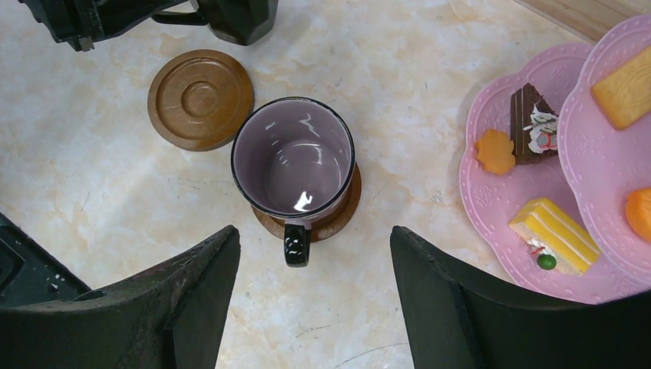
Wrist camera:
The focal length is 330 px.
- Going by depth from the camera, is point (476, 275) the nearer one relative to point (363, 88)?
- yes
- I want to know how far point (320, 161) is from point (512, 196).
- roughly 0.186 m
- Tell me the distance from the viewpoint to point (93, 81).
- roughly 0.357 m
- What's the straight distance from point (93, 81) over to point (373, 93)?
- roughly 0.303 m
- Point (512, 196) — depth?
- roughly 0.315 m
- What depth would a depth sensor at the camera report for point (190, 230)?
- roughly 0.323 m
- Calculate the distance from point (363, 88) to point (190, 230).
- roughly 0.225 m
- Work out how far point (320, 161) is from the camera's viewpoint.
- roughly 0.301 m
